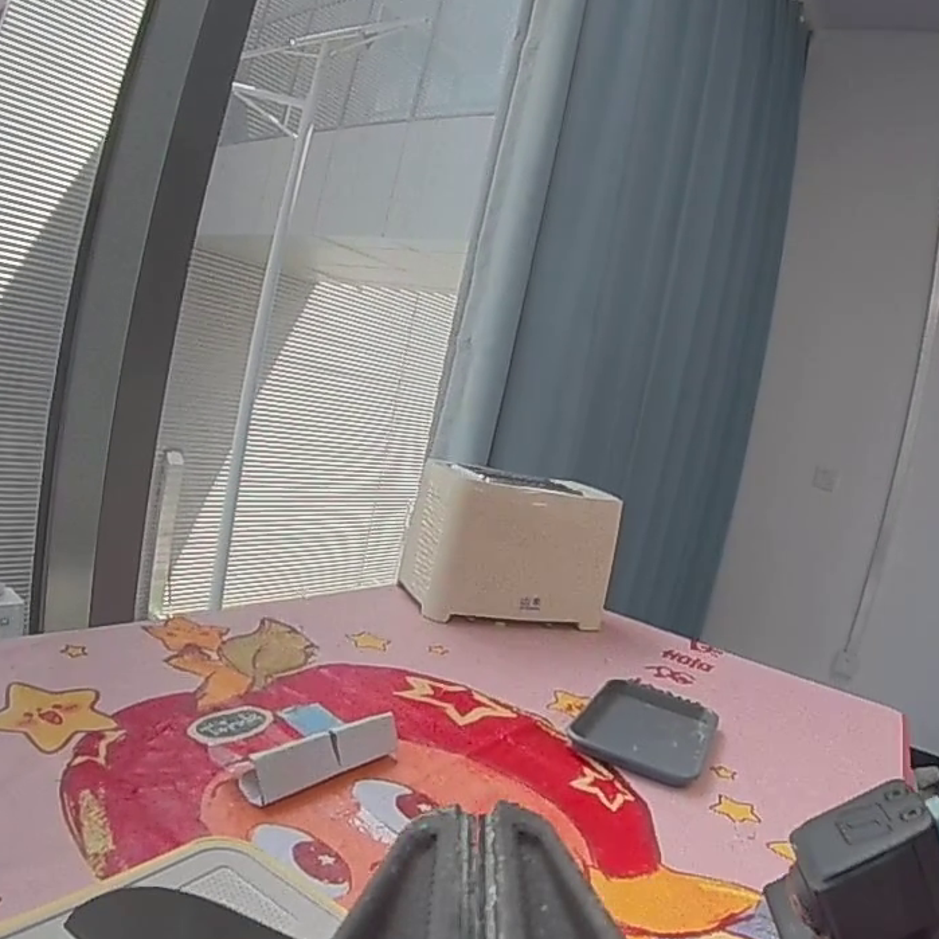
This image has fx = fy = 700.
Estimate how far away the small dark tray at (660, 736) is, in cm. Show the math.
Actual span ≈ 11.6 cm
Opposite edges: (581, 709), (712, 755)
Apparent span = √((712 − 581)² + (755 − 709)²) = 139 px
Distance from the camera = focal length × actual span ÷ apparent span = 700 × 11.6 ÷ 139 = 58.4 cm
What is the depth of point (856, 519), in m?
2.610
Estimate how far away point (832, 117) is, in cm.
262.1
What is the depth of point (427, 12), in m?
1.170
